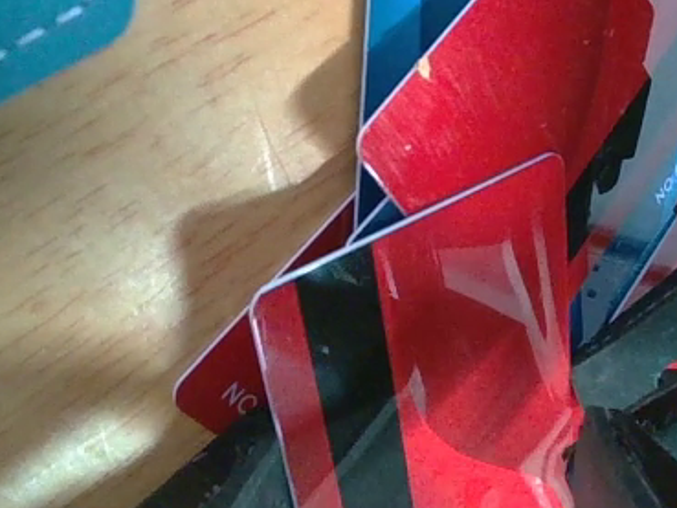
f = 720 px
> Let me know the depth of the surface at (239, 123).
83 millimetres
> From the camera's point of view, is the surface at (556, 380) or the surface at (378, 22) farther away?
The surface at (556, 380)
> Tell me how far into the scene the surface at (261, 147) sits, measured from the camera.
86 millimetres
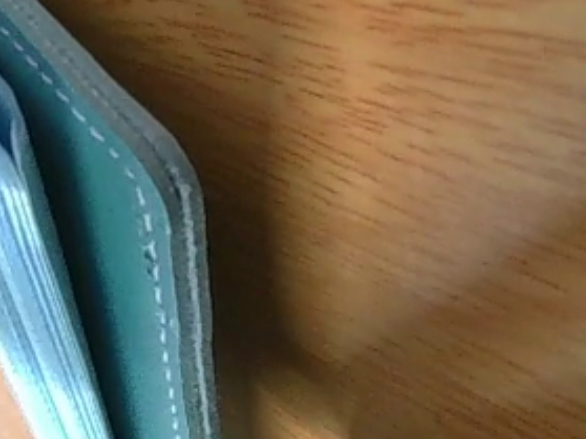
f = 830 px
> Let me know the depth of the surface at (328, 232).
74 millimetres
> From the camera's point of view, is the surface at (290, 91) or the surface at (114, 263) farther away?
The surface at (114, 263)
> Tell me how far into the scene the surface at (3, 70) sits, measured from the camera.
86 millimetres
